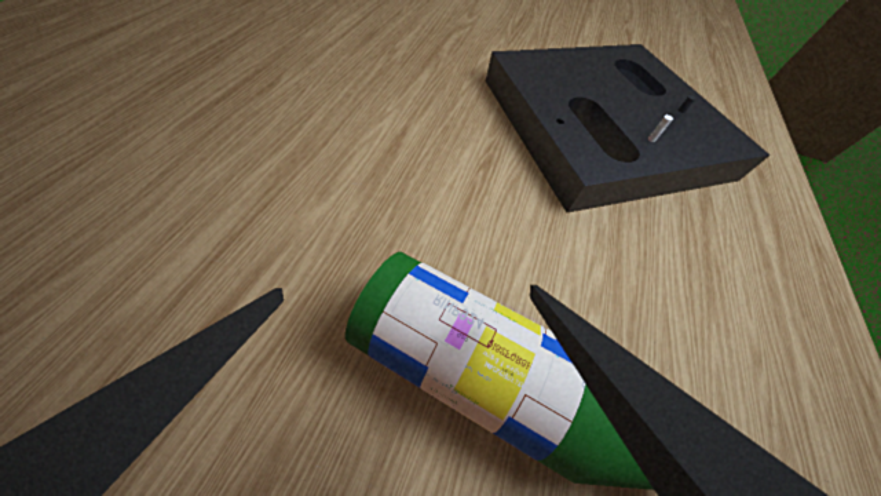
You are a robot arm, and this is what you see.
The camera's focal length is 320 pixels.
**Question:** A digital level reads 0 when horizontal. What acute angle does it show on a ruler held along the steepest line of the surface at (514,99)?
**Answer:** 89 deg

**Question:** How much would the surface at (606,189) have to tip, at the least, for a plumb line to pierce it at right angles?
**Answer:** 89 deg

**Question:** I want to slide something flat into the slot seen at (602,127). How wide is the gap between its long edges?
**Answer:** 3.5 centimetres

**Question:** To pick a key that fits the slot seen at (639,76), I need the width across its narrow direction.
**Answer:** 3.6 centimetres

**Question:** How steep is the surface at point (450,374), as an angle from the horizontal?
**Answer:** 46 deg

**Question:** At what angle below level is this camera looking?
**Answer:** 57 deg

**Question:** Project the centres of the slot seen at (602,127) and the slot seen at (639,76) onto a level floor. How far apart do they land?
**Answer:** 12.0 centimetres

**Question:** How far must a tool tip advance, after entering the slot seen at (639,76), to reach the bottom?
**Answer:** 1.1 centimetres

